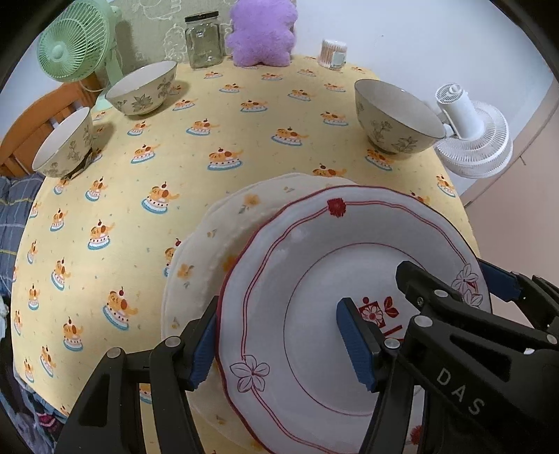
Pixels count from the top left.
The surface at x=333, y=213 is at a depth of 0.125 m.
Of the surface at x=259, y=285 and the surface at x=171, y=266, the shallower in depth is the surface at x=259, y=285.
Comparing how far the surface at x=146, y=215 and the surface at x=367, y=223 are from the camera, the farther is the surface at x=146, y=215.
